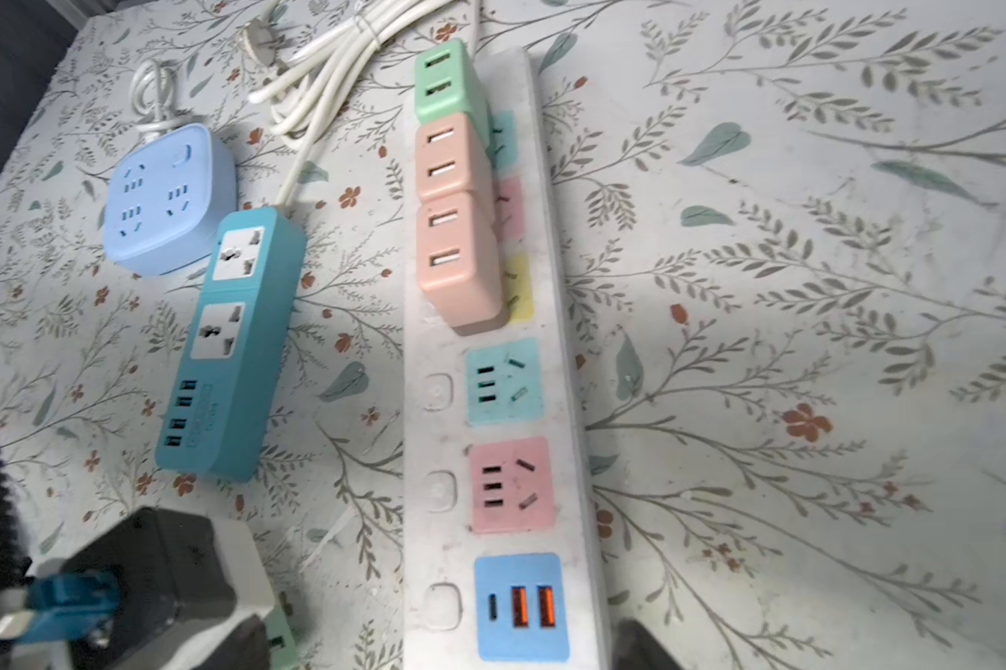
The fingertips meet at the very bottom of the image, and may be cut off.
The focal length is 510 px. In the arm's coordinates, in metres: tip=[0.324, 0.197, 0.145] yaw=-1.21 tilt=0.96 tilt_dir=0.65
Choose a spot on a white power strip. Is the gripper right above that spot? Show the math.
White power strip: pixel (494, 403)
Spot straight below the gripper: (543, 627)
Error right in the image: about -0.012 m
Error up in the image: about 0.081 m
Image right, in the arm's axes = (cos(yaw), sin(yaw)) = (cos(-1.21), sin(-1.21)) = (0.353, -0.936)
Image up, in the arm's axes = (-sin(yaw), cos(yaw)) = (0.936, 0.353)
Move = error right * image right + error up * image up = -0.012 * (0.353, -0.936) + 0.081 * (0.936, 0.353) = (0.072, 0.040) m
New position = tip + move = (0.324, 0.197) + (0.072, 0.040) = (0.396, 0.237) m
Length of the move = sqrt(0.072^2 + 0.040^2) = 0.082 m
Lined up (within 0.02 m)? 0.082 >= 0.02, so no
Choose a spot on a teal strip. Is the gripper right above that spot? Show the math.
Teal strip: pixel (238, 341)
Spot straight below the gripper: (543, 627)
Error right in the image: about -0.162 m
Error up in the image: about 0.138 m
Image right, in the arm's axes = (cos(yaw), sin(yaw)) = (cos(-1.21), sin(-1.21)) = (0.353, -0.936)
Image up, in the arm's axes = (-sin(yaw), cos(yaw)) = (0.936, 0.353)
Move = error right * image right + error up * image up = -0.162 * (0.353, -0.936) + 0.138 * (0.936, 0.353) = (0.072, 0.200) m
New position = tip + move = (0.324, 0.197) + (0.072, 0.200) = (0.396, 0.397) m
Length of the move = sqrt(0.072^2 + 0.200^2) = 0.213 m
Lined up (within 0.02 m)? 0.213 >= 0.02, so no
